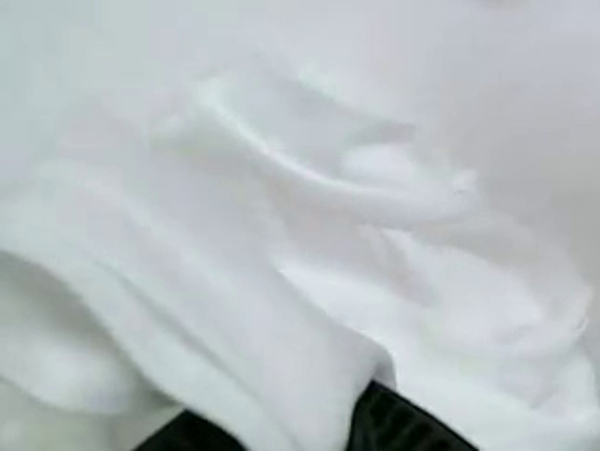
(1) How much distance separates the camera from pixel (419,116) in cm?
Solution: 20.0 centimetres
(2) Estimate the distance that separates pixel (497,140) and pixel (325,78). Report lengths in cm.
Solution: 4.3 centimetres
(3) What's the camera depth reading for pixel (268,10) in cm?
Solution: 20.6 centimetres
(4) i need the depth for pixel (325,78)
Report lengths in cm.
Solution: 20.4 centimetres
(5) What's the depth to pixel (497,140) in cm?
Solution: 19.8 centimetres
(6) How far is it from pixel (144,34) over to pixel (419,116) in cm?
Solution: 6.9 centimetres
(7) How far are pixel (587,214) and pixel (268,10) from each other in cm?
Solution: 8.9 centimetres
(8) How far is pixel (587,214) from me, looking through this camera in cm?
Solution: 19.5 centimetres
